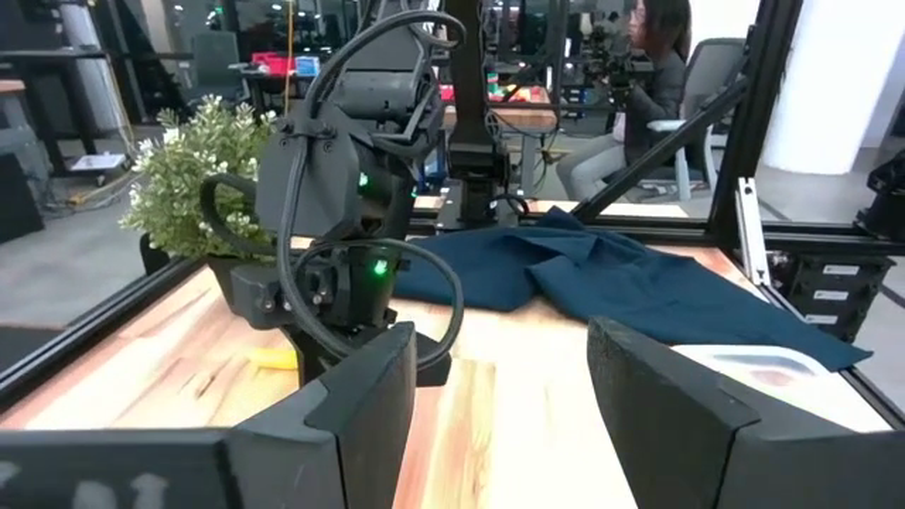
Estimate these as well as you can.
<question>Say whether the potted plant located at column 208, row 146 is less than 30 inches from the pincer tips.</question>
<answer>Yes</answer>
